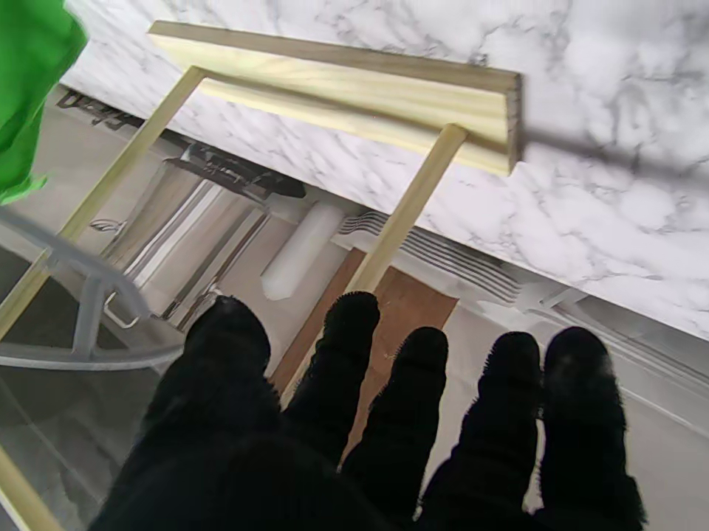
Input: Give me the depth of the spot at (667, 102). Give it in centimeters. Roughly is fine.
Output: 18 centimeters.
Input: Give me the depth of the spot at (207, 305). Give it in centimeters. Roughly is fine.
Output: 59 centimeters.
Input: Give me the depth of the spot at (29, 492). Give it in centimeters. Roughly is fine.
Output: 25 centimeters.
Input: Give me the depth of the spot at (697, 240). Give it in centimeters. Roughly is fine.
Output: 25 centimeters.
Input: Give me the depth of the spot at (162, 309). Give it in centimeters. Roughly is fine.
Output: 61 centimeters.
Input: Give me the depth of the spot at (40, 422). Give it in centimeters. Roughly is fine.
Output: 59 centimeters.
